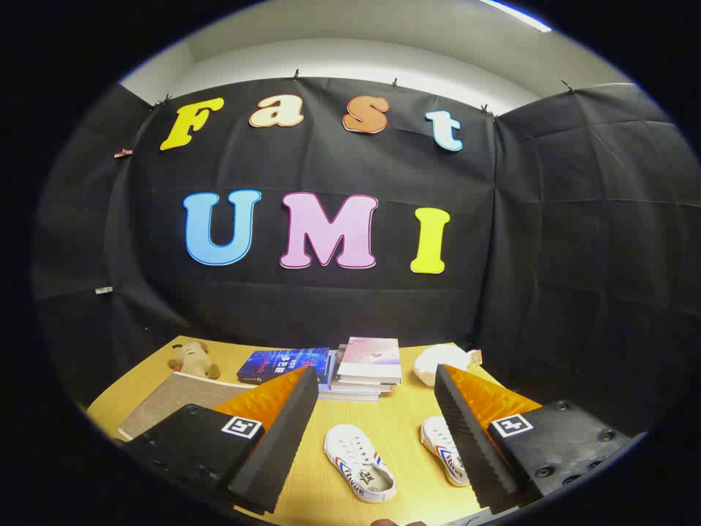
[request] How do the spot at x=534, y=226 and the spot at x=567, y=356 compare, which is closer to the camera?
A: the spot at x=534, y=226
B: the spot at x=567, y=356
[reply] B
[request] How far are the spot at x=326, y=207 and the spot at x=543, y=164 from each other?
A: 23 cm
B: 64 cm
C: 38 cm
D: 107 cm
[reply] D
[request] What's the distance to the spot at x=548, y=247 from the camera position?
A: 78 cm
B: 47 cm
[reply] A
